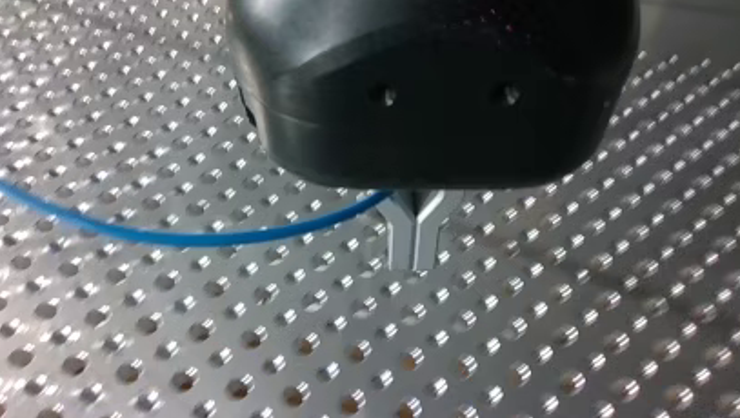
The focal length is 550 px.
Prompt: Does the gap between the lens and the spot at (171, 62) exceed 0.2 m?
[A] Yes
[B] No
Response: A

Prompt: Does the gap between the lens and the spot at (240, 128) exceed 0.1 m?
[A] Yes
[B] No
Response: A

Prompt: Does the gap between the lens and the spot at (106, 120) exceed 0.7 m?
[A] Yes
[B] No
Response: B

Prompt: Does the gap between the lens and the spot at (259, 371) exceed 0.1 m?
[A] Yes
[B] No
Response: A

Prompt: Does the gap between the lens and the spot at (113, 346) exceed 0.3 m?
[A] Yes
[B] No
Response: B

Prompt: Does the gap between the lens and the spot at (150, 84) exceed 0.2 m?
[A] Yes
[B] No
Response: A

